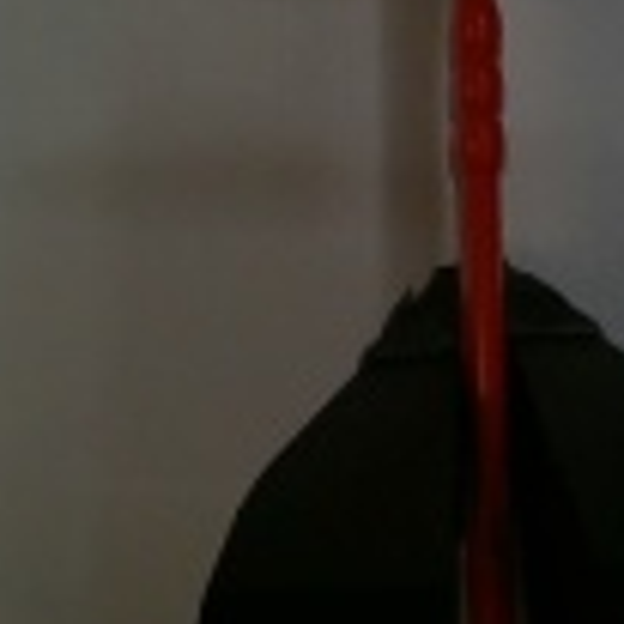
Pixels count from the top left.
**Question:** is point <190, 124> further away than 6.1cm from cam
Reply YES or NO.
**Answer:** YES

**Question:** Answer this for the image: point <433, 45> closer to the camera than point <433, 439>? Reply YES or NO.
**Answer:** NO

**Question:** What is the depth value of point <215, 196>?
**Answer:** around 15.1cm

